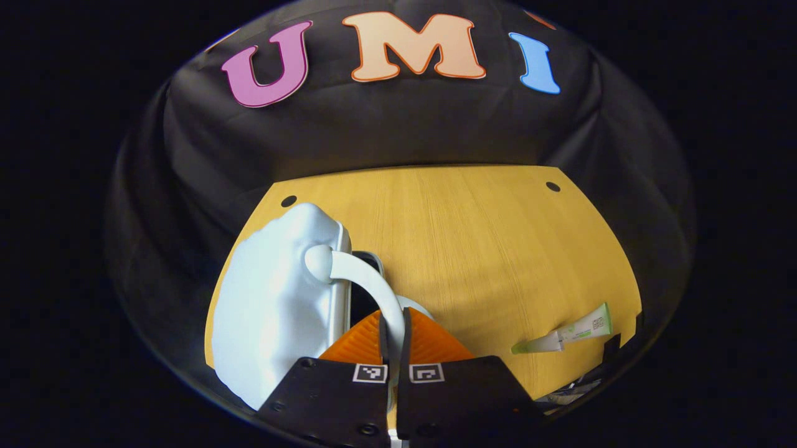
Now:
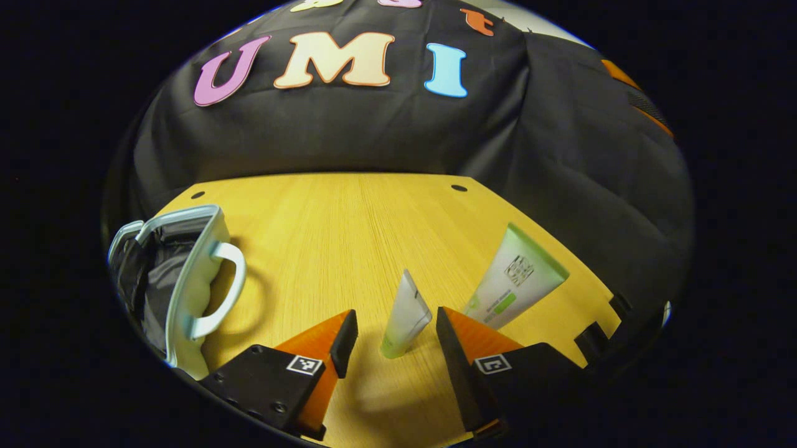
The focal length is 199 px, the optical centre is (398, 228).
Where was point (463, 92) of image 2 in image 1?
[557, 88]
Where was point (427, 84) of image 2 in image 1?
[523, 79]
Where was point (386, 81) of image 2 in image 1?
[482, 73]
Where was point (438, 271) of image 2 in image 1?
[545, 287]
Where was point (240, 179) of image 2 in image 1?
[333, 177]
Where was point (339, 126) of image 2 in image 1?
[440, 121]
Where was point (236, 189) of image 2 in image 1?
[337, 192]
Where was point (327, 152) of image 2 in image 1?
[429, 147]
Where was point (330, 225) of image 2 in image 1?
[464, 243]
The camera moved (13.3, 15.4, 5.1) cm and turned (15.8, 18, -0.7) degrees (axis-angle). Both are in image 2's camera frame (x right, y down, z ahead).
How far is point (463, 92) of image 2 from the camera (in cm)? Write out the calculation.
Same point in image 1: (557, 88)
Lens distortion: too large to triangulate
Estimated depth ≈ 50.1 cm
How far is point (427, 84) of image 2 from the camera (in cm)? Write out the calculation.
Same point in image 1: (523, 79)
Lens distortion: too large to triangulate
Estimated depth ≈ 46.9 cm
